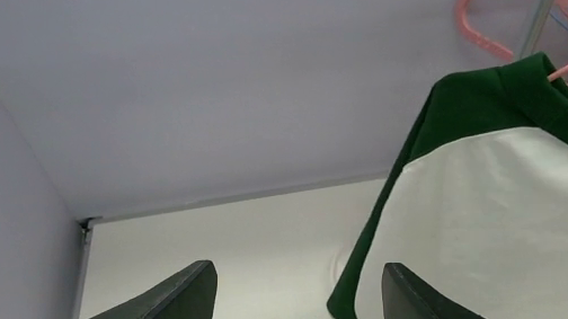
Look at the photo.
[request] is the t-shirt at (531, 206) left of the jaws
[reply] No.
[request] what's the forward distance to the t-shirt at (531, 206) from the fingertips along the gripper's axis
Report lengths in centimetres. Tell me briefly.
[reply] 12.7 centimeters more.
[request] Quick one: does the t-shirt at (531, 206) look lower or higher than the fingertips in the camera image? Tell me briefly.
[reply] In the camera image, the t-shirt at (531, 206) appears higher than the fingertips.
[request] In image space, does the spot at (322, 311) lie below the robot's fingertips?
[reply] Yes.
